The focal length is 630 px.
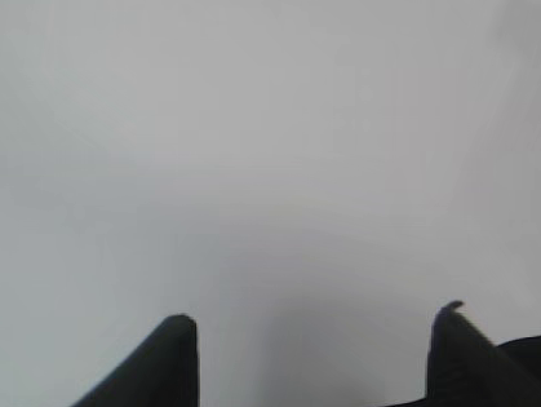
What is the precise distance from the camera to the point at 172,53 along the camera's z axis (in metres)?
0.311

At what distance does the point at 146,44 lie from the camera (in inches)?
12.21

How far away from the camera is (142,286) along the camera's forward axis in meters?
0.320

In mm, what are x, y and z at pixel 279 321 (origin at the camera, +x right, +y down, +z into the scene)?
(5, 60, 326)

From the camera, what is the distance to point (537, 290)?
33.5cm

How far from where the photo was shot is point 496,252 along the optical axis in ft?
1.088

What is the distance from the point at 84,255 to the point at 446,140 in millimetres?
191

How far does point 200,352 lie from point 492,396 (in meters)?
0.251

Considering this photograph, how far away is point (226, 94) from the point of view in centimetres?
31.5

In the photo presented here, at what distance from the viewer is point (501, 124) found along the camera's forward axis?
32.7 cm

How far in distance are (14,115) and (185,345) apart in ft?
0.775

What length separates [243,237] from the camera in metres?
0.321

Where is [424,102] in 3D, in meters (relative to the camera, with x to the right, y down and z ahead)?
(0.079, -0.052, 0.323)

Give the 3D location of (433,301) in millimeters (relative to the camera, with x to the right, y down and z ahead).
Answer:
(85, 52, 331)

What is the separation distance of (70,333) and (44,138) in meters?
0.096

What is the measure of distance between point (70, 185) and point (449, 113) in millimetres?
193

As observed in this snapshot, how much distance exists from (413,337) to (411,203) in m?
0.071

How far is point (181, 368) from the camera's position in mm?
106
